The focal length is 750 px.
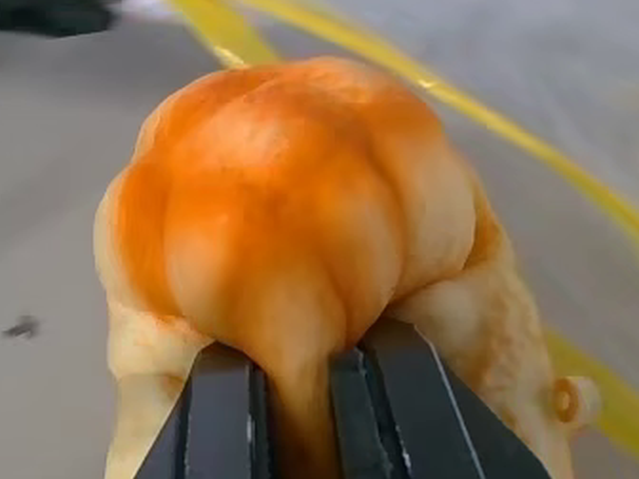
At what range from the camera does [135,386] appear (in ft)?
0.29

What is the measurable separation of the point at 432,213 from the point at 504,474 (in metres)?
0.04

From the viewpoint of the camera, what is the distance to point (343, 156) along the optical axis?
0.271ft

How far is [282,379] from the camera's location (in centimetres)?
7.7

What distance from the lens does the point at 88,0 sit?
6.57 inches

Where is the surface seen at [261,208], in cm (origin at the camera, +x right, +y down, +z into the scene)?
(-0.6, -0.3, 7.7)

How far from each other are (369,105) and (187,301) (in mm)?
32

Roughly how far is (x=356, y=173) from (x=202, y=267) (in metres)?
0.02

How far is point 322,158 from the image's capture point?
0.267ft

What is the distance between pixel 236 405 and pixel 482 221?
5.1 cm

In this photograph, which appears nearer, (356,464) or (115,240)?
(356,464)

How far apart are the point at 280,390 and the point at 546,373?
1.76 inches

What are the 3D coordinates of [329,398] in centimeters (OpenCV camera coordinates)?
(0.1, 1.6, 7.7)

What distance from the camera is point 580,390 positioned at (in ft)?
0.35

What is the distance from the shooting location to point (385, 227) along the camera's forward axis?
8.4 centimetres

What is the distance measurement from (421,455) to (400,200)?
3.2cm

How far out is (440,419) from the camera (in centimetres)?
6.9

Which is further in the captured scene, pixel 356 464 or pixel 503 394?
pixel 503 394

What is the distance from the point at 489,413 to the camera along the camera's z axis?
70mm

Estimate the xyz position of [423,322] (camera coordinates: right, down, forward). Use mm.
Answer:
(12, 10, 93)
